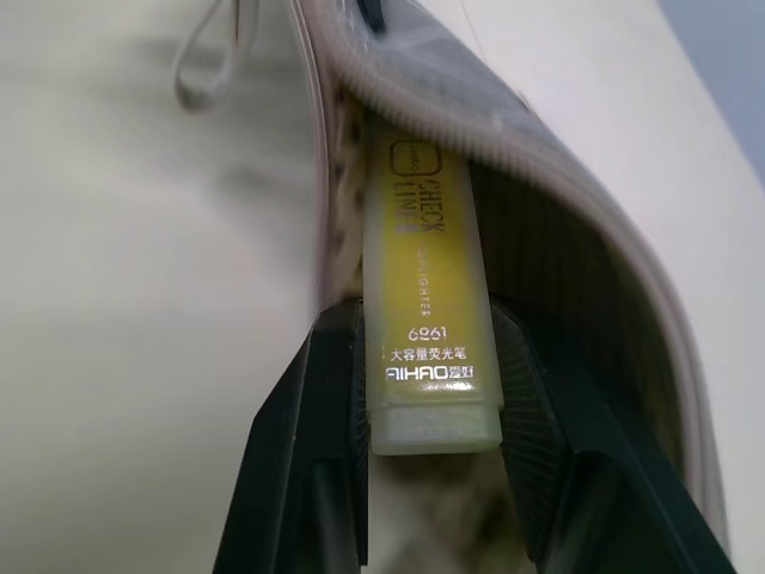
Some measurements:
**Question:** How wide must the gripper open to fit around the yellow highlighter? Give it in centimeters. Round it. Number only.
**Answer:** 2

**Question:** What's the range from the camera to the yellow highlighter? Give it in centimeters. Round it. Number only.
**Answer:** 9

